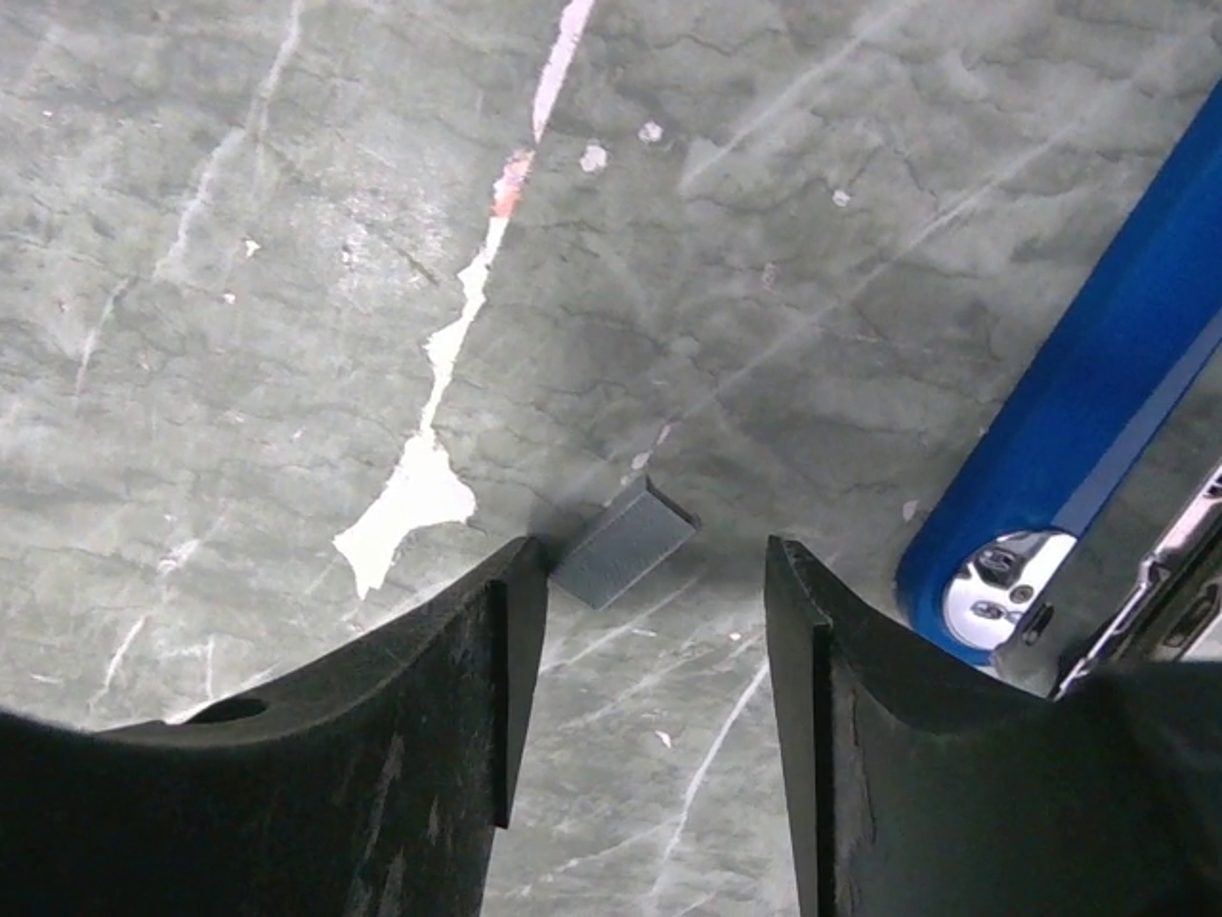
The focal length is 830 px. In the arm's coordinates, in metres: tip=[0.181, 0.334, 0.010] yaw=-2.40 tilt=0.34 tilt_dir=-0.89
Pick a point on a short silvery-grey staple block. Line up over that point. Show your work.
Short silvery-grey staple block: pixel (629, 539)
Spot straight below the gripper: (655, 549)
Error right in the picture ≈ -0.004 m
Error up in the picture ≈ 0.003 m
Picture right, in the arm's axes = (cos(yaw), sin(yaw)) = (cos(-2.40), sin(-2.40)) = (-0.737, -0.675)
Picture up, in the arm's axes = (-sin(yaw), cos(yaw)) = (0.675, -0.737)
Move = error right × picture right + error up × picture up = -0.004 × (-0.737, -0.675) + 0.003 × (0.675, -0.737) = (0.005, 0.000) m
Target = tip + move = (0.181, 0.334) + (0.005, 0.000) = (0.186, 0.334) m
Length of the move = √(0.005² + 0.000²) = 0.005 m
Lined up before moving (within 0.02 m)? 0.005 < 0.02, so yes
